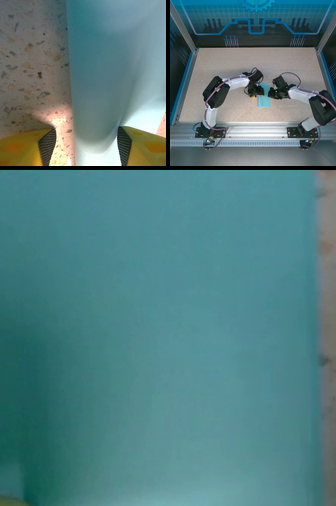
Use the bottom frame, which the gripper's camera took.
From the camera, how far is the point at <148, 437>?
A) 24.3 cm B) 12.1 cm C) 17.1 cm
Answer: B
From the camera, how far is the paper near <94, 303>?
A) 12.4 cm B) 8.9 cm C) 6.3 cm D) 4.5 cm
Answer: A
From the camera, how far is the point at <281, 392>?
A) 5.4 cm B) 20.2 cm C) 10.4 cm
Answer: C
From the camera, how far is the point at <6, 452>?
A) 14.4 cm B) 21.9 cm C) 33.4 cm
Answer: A
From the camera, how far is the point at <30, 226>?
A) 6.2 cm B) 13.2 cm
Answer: B
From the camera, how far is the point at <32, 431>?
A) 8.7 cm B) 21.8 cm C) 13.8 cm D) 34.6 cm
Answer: C
